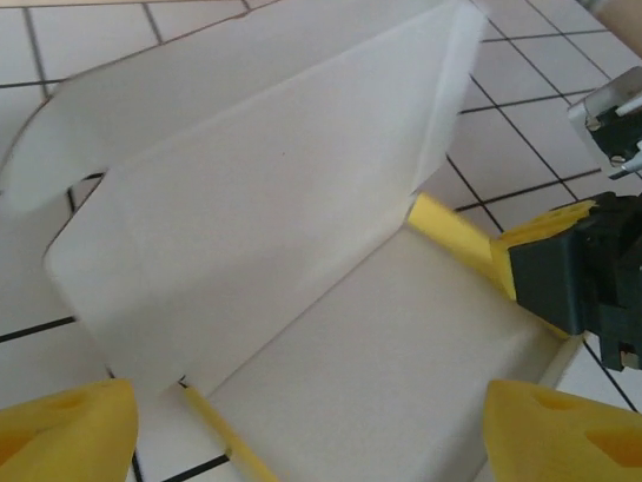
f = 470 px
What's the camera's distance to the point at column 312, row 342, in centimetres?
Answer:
about 28.4 cm
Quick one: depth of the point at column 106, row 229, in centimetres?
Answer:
about 13.7 cm
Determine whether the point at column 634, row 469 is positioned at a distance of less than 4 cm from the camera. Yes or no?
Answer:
no
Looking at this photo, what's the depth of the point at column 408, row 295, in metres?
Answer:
about 0.322 m
